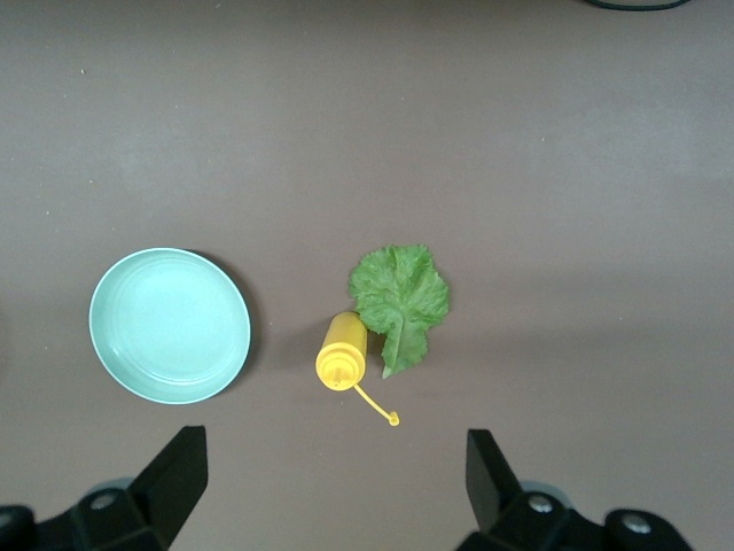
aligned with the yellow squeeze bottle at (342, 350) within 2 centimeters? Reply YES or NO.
NO
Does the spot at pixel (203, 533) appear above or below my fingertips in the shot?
Below
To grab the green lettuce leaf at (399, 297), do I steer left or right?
Right
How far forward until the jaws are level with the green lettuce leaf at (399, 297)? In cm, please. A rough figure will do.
38 centimeters
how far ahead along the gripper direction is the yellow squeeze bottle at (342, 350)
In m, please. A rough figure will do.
0.25 meters
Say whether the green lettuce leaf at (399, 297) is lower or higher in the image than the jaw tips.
Higher
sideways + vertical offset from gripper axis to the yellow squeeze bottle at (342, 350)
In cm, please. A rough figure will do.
1 centimeter left; 4 centimeters down
